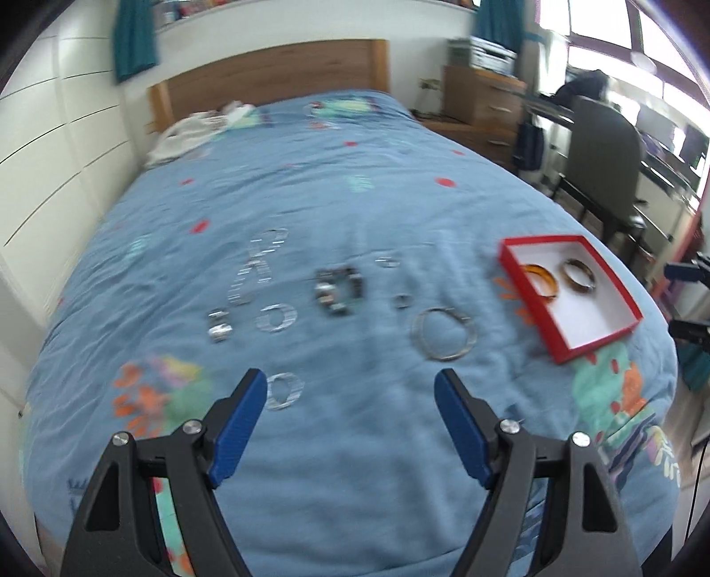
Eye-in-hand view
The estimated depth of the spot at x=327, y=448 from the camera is 23 cm.
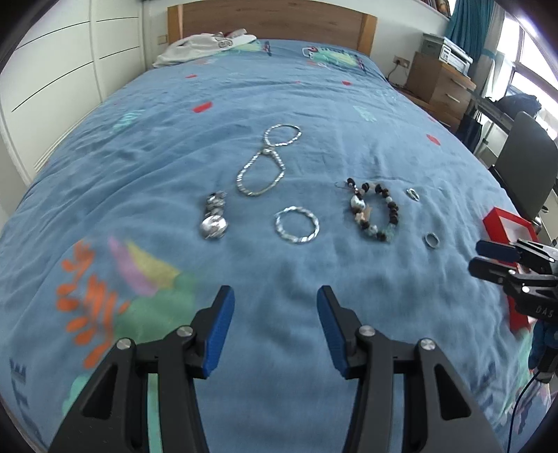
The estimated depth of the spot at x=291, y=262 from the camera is 17 cm.
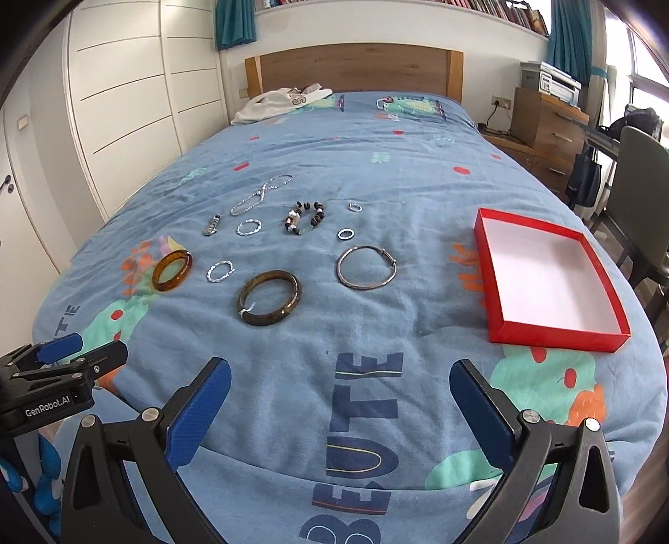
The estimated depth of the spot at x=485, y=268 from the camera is 28 cm.
